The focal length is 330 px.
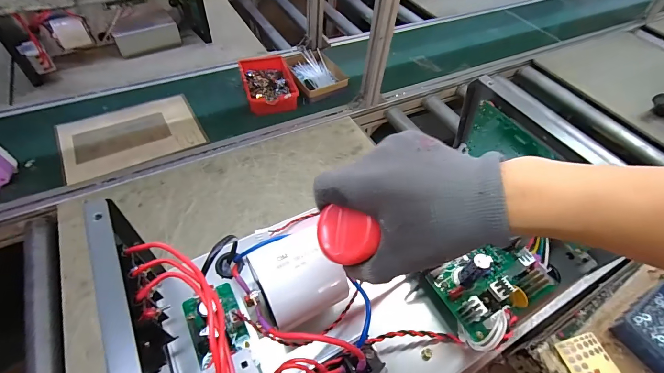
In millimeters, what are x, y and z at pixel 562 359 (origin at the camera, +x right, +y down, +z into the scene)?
(377, 282, 532)

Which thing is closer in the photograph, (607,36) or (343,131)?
(343,131)

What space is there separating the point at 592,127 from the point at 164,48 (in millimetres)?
1408

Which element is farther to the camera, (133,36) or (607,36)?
(607,36)

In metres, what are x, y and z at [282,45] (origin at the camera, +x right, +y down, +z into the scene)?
(-0.179, -0.504, 1.165)

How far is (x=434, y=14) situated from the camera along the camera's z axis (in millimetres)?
1449

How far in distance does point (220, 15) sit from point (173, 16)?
0.191 m

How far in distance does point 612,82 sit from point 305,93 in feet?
3.650

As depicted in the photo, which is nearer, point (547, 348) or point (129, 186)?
point (547, 348)

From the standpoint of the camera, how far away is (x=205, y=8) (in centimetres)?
104.2

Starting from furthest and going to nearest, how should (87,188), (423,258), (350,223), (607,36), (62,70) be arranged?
(607,36) → (62,70) → (87,188) → (350,223) → (423,258)

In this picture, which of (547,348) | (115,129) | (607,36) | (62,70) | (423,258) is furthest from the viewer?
(607,36)

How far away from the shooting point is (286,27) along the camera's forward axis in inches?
67.92

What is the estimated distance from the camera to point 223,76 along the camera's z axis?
100.7 centimetres

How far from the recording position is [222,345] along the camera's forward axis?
0.621ft

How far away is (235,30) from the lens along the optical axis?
3.635 ft

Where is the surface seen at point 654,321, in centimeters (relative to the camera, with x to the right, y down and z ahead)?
(56.2, 23.6, 56.8)

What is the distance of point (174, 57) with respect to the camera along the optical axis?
1.067m

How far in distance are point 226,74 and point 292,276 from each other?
2.950 feet

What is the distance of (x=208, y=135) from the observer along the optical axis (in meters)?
0.834

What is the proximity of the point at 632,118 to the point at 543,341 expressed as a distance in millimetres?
934

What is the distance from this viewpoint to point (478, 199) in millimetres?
182
